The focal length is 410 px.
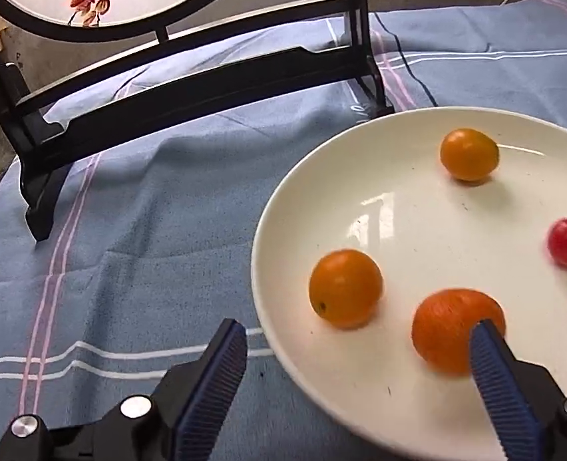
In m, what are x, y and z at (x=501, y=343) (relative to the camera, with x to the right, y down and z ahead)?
(0.056, 0.030, 0.093)

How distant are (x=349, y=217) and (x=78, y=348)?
0.196 m

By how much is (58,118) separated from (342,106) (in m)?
0.399

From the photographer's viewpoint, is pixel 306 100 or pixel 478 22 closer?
pixel 306 100

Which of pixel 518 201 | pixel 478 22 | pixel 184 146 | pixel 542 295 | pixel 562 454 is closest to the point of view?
pixel 562 454

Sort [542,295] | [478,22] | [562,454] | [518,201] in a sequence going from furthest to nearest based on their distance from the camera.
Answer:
[478,22] > [518,201] > [542,295] > [562,454]

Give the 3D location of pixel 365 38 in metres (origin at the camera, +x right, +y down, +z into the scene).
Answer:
(0.067, -0.169, 0.328)

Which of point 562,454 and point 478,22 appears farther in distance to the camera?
point 478,22

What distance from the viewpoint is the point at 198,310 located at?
0.825ft

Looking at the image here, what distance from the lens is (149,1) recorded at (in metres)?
0.293

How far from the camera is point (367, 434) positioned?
0.143m

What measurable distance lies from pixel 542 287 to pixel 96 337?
27.3 cm

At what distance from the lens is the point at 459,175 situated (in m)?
0.256

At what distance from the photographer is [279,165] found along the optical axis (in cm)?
33.7

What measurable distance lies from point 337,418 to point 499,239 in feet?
0.503

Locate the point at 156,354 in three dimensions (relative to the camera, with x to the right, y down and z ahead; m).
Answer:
(-0.079, 0.075, 0.234)

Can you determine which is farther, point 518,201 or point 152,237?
point 152,237

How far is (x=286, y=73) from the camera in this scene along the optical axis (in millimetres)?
356

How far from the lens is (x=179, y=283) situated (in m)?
0.271

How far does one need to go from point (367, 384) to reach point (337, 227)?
11.0 cm

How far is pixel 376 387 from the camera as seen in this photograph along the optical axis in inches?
7.08

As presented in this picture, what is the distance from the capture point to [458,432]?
6.02 inches
